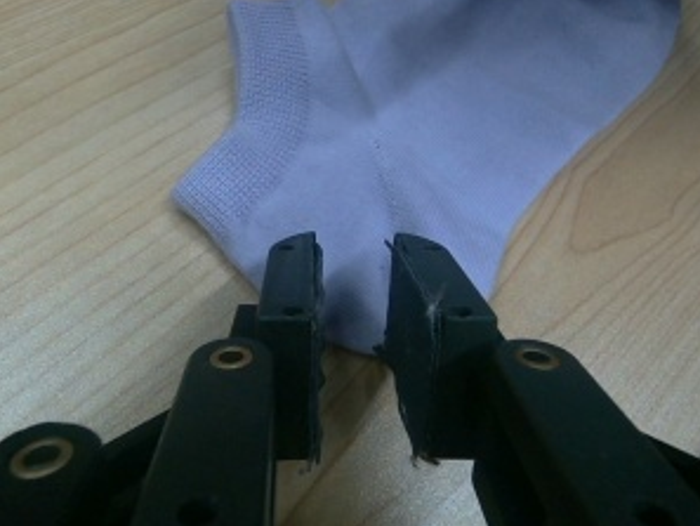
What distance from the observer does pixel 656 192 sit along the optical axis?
0.494 feet

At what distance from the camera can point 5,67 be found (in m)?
0.127

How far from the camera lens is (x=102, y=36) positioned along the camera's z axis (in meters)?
0.137

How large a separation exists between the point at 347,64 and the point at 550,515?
0.386 ft

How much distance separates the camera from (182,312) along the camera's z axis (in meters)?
0.110

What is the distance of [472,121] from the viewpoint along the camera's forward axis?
0.144 metres

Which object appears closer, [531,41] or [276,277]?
[276,277]

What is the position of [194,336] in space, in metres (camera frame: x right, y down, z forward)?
(-0.034, 0.016, 0.108)

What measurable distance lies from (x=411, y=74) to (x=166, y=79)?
6.8 cm

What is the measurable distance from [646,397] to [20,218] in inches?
5.91

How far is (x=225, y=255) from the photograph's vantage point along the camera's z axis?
0.116 m

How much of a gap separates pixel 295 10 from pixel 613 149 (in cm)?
9.9

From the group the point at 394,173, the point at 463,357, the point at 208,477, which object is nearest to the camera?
the point at 208,477

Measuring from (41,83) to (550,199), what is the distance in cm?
13.8

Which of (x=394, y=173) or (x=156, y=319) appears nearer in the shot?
(x=156, y=319)

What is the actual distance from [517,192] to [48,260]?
11.6cm

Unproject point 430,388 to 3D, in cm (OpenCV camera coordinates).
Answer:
(1.1, 1.8, 7.4)

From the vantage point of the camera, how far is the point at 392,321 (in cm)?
9.7

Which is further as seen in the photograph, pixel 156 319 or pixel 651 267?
pixel 651 267

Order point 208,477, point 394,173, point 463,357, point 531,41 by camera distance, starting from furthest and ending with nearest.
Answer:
point 531,41 > point 394,173 > point 463,357 > point 208,477

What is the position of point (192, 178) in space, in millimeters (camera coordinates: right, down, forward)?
(-37, -20, 117)

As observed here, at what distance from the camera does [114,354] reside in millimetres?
103

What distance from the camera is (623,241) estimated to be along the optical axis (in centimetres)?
14.1
